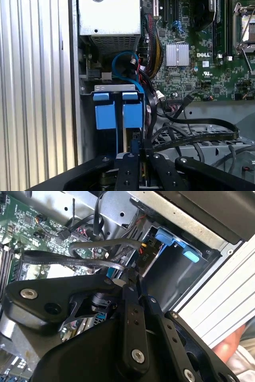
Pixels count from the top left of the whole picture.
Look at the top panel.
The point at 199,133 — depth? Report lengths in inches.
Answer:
Around 12.2 in.
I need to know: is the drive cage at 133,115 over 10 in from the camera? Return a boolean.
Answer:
False
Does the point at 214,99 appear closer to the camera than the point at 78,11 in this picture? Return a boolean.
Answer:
False
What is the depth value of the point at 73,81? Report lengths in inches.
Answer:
6.2 in or so.
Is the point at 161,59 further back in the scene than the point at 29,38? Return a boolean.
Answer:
False
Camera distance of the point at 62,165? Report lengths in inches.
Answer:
It's 12.8 in away.
